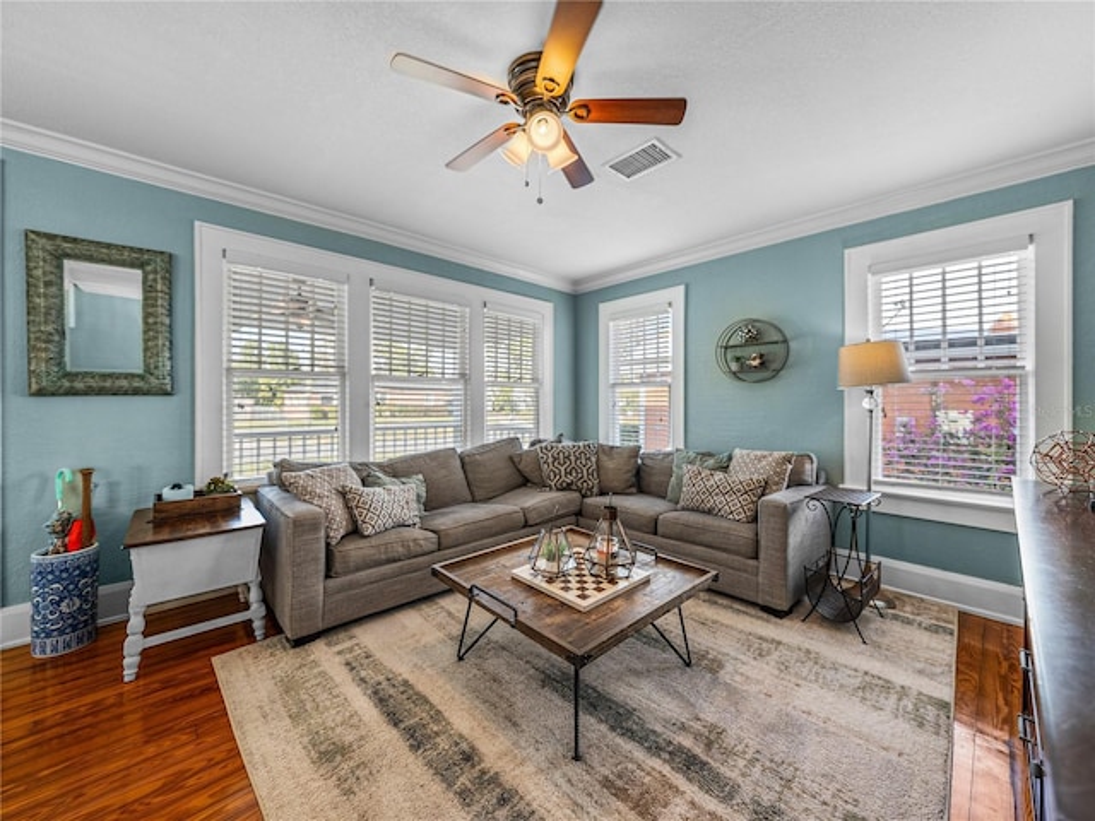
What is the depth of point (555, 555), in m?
2.102
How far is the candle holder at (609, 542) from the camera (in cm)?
211.9
